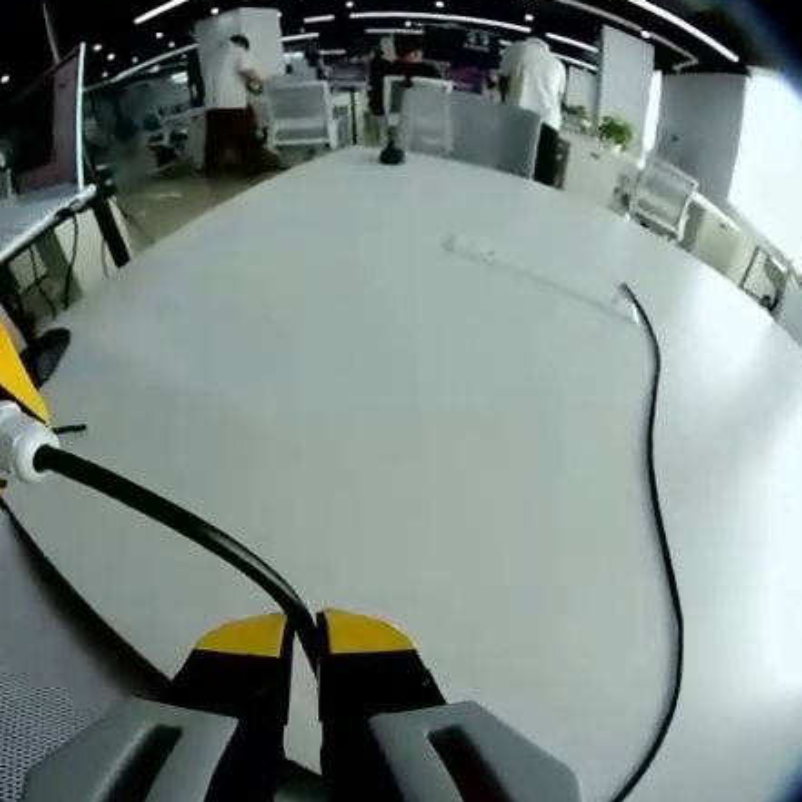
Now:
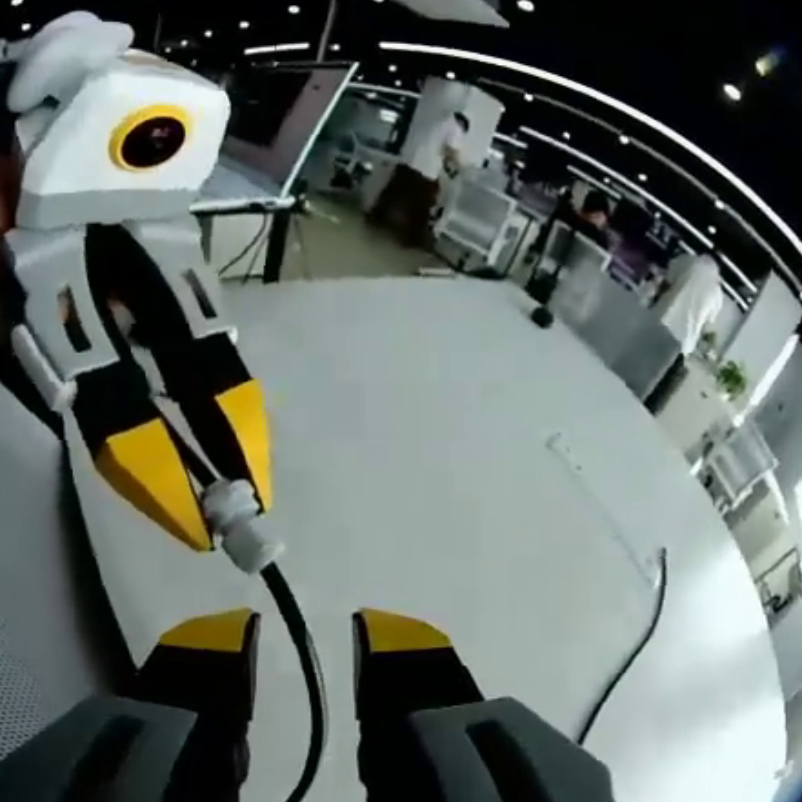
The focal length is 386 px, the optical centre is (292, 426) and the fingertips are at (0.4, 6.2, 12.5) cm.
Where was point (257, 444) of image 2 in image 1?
[9, 366]
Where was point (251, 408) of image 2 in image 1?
out of view
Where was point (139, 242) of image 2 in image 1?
out of view
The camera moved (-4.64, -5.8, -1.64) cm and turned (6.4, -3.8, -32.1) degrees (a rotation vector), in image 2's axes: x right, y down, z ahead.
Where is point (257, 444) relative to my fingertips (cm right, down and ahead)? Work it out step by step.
Same point in image 1: (9, 366)
Lens distortion: too large to triangulate
Estimated depth ≈ 13.9 cm
Right of the camera = (x - centre x) × depth / focal length = (257 - 292) × 13.9 / 386 = -1.3 cm
Down from the camera = (y - centre y) × depth / focal length = (444 - 426) × 13.9 / 386 = 0.6 cm
From the fingertips = (right, down, depth) - fingertips = (-1.3, 0.6, 13.9) - (0.4, 6.2, 12.5) = (-1.7, -5.6, 1.4) cm
If I closed now, would that point be between the fingertips? no
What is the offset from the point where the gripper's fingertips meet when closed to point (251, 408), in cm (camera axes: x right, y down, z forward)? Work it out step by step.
Same point in image 1: out of view, so can't triangulate
Estimated depth ≈ 14.1 cm
Right of the camera = (x - centre x) × depth / focal length = (251 - 292) × 14.1 / 386 = -1.5 cm
Down from the camera = (y - centre y) × depth / focal length = (408 - 426) × 14.1 / 386 = -0.7 cm
From the fingertips = (right, down, depth) - fingertips = (-1.5, -0.7, 14.1) - (0.4, 6.2, 12.5) = (-1.9, -6.9, 1.6) cm
If I closed now, would that point be between the fingertips? no
